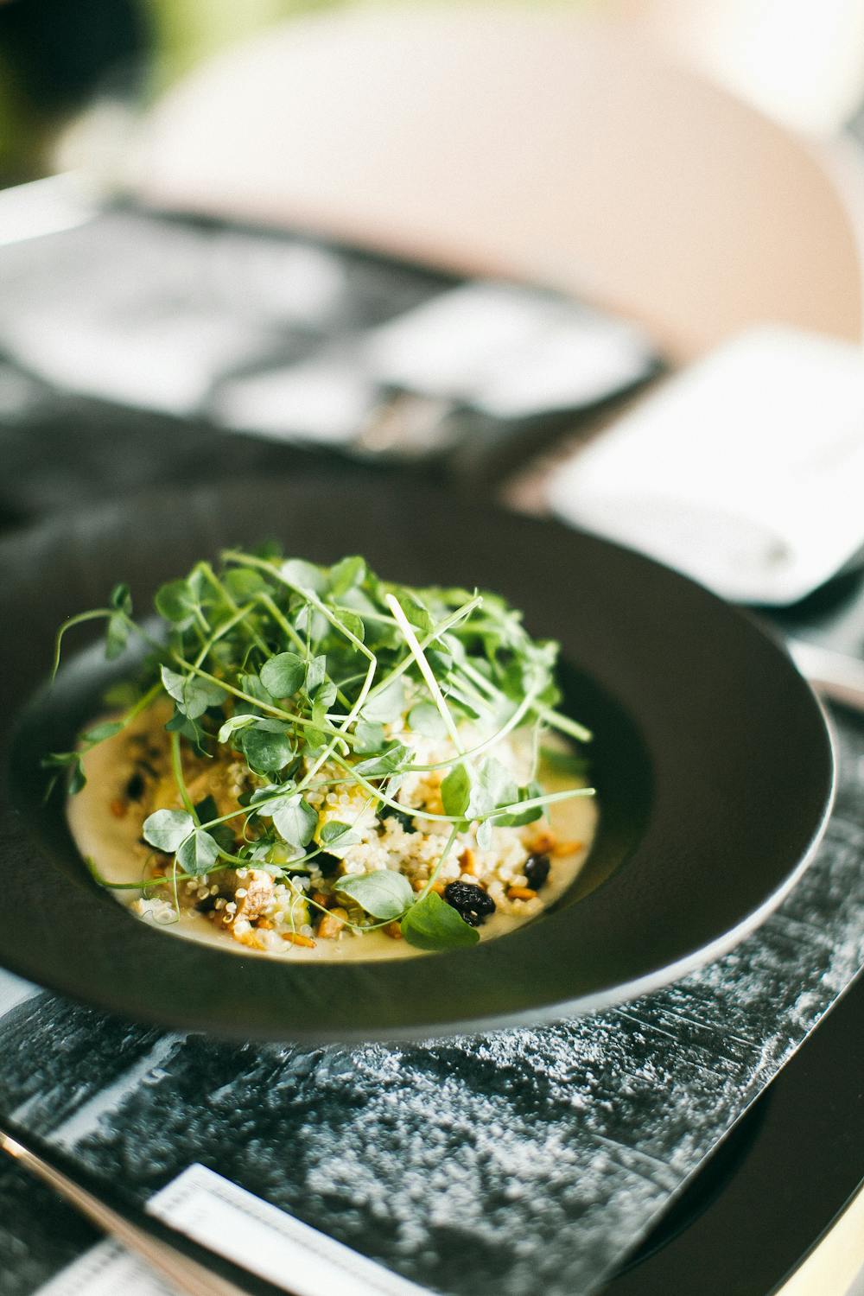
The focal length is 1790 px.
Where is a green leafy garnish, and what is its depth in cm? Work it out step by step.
Position in the image: (334, 721)
Opposite edges: (54, 658), (591, 790)
Apparent span = sqrt((591 - 54)**2 + (790 - 658)**2) = 553 px
Actual span ~ 15.0 cm
Distance = focal length * actual span / apparent span = 1790 * 15.0 / 553 = 48.6 cm
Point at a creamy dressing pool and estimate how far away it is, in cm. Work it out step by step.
Position in the image: (192, 924)
Opposite edges: (75, 842), (568, 886)
Apparent span = sqrt((568 - 75)**2 + (886 - 842)**2) = 495 px
Actual span ~ 13.9 cm
Distance = focal length * actual span / apparent span = 1790 * 13.9 / 495 = 50.3 cm
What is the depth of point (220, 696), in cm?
48.1
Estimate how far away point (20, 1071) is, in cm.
43.9
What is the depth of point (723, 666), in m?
0.545
